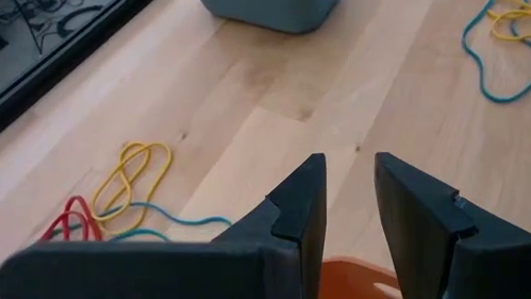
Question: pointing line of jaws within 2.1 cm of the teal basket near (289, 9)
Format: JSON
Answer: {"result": false}

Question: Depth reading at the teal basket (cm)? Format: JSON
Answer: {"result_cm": 29.7}

